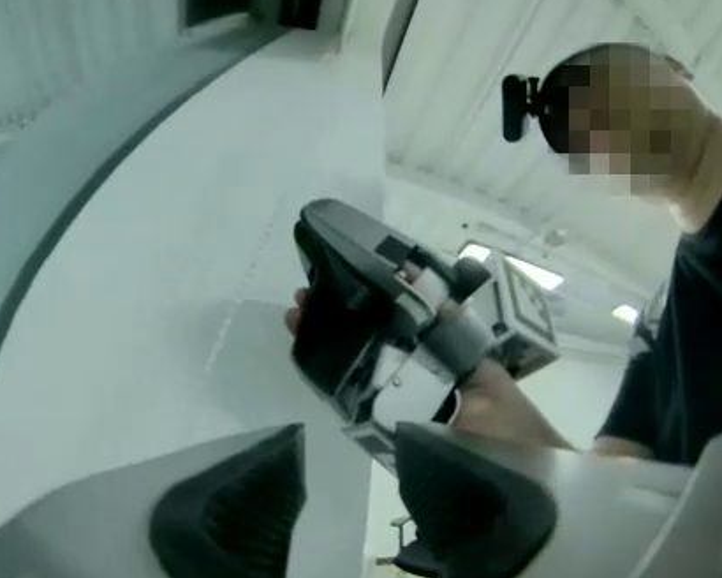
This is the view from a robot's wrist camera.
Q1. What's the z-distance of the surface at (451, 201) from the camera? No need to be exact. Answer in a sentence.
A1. The surface at (451, 201) lies at roughly 173 cm from the camera.

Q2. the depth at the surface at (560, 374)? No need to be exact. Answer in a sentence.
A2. The distance from the camera to the surface at (560, 374) is 307 cm.

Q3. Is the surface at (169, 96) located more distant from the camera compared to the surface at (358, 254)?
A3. yep

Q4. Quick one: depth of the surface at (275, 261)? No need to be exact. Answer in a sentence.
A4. From the viewpoint of this photo, the surface at (275, 261) is 23 cm away.

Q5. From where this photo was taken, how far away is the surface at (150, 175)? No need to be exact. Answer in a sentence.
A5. The surface at (150, 175) is at a depth of 23 cm.

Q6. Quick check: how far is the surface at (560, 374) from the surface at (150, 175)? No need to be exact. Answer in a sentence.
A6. The surface at (150, 175) lies at a distance from the surface at (560, 374) of about 428 cm.

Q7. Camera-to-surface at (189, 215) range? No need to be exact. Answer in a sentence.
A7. From the viewpoint of this photo, the surface at (189, 215) is 23 cm away.

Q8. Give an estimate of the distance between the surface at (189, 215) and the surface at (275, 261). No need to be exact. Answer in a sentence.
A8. Between the surface at (189, 215) and the surface at (275, 261), the distance is 10 cm.

